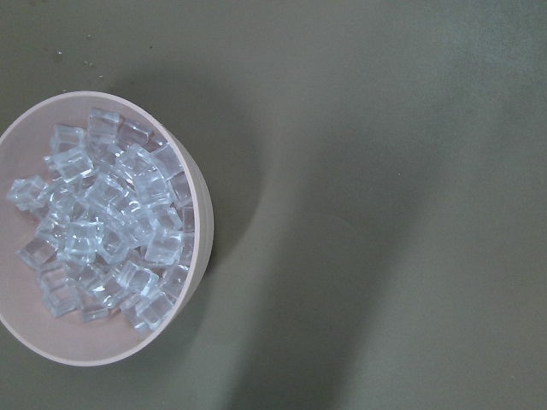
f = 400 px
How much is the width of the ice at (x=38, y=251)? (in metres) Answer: 0.026 metres.
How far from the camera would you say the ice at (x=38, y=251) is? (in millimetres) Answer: 338 millimetres.
